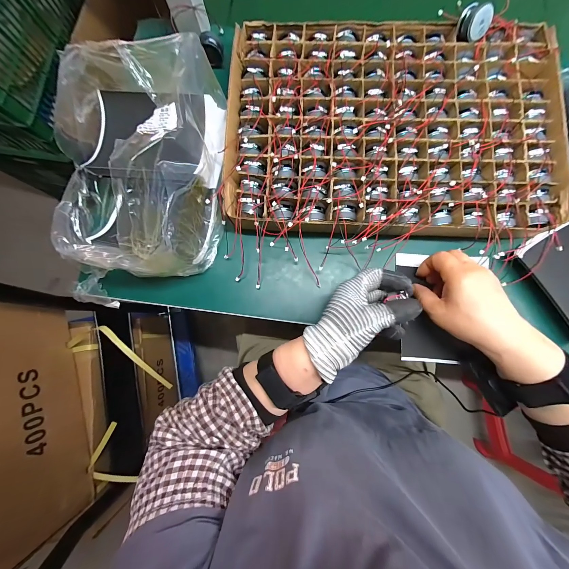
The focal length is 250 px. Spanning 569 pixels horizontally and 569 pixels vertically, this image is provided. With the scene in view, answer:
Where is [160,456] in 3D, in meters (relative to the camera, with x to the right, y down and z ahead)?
(-0.119, 0.165, 0.237)

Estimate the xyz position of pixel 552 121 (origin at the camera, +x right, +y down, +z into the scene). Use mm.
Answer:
(342, -208, 317)

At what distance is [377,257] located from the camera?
13.09 inches

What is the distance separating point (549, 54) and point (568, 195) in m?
0.195

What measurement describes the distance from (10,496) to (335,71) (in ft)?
2.600

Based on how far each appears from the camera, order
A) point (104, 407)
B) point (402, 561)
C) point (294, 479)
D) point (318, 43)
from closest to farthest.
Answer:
1. point (402, 561)
2. point (294, 479)
3. point (318, 43)
4. point (104, 407)

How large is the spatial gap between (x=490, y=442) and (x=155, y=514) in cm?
121.9

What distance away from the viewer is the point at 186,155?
24.9cm

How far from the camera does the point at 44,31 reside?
616mm

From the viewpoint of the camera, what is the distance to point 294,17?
59.2 cm

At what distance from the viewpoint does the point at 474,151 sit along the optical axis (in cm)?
31.2

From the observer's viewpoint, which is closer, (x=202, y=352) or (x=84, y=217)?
(x=84, y=217)

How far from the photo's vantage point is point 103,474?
53.8cm

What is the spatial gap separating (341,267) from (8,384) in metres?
0.581

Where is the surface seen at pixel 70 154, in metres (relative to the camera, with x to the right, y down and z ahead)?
(-0.262, -0.159, 0.304)

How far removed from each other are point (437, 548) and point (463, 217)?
31.4cm

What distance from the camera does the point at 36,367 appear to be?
1.543 feet

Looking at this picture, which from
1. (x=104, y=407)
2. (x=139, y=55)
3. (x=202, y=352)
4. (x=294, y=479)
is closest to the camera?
(x=294, y=479)

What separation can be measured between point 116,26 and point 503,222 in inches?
40.08

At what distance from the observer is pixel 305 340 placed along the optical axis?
0.835ft

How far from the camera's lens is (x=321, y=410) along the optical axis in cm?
29.6

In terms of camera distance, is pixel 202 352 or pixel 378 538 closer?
pixel 378 538

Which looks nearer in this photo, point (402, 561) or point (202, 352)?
point (402, 561)
